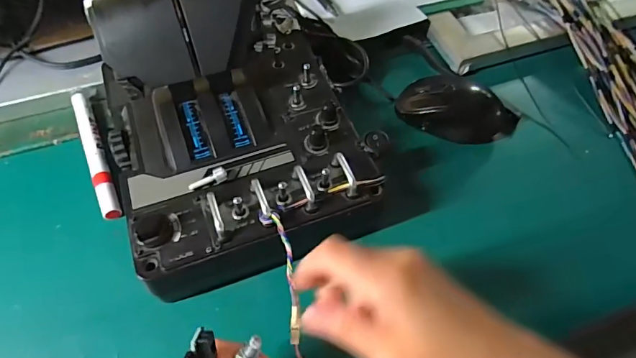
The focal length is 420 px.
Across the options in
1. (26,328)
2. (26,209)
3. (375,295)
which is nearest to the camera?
(375,295)

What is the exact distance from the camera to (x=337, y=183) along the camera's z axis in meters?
0.307

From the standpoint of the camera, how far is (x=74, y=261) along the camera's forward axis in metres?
0.324

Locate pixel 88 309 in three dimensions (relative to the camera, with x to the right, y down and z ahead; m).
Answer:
(-0.167, 0.095, 0.302)

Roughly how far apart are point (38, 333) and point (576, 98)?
520 millimetres

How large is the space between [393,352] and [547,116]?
333 mm

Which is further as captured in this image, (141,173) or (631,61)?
(631,61)

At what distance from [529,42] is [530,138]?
124mm

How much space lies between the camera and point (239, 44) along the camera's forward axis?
321 mm

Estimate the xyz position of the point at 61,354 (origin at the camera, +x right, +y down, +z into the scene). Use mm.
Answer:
(-176, 121, 285)

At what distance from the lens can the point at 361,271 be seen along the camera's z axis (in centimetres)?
20.0

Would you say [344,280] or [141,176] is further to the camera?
[141,176]

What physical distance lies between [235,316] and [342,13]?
0.334 metres

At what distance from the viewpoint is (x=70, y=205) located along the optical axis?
348 millimetres

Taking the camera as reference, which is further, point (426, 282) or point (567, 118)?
point (567, 118)

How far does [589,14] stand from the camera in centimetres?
45.3

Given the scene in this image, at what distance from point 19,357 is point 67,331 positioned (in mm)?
32

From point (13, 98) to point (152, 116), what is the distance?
163mm

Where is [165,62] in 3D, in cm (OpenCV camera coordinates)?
(-11.5, -8.8, 31.3)

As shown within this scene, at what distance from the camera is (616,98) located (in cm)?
41.6

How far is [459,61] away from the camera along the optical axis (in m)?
0.433

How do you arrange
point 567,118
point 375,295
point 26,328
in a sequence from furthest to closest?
point 567,118 > point 26,328 > point 375,295

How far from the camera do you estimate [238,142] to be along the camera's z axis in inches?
12.88
